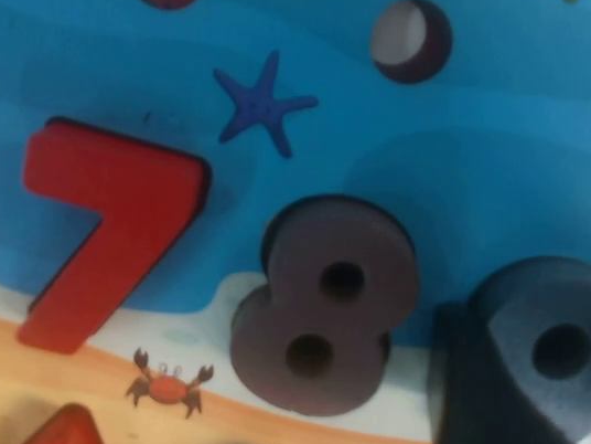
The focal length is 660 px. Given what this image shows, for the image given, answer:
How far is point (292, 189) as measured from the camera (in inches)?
4.37

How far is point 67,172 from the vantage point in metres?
0.104

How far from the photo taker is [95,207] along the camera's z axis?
0.107 metres

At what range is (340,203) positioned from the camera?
0.109 meters

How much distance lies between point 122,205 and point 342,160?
0.118ft

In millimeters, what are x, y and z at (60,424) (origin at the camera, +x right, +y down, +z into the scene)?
(-44, 38, 127)

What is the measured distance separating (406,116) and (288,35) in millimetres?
22

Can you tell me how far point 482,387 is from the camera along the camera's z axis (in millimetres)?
85

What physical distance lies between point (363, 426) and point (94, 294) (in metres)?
0.056

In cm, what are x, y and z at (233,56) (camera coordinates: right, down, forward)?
(-1.0, -2.6, 10.4)

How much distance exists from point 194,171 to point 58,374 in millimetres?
51

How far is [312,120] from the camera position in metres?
0.107

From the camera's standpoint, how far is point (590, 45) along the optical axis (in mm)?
101

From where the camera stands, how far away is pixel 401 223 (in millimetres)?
112

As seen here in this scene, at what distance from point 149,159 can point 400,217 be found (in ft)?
0.138

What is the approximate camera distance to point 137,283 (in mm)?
113

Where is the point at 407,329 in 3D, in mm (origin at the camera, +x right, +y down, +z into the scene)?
(20, 19, 120)
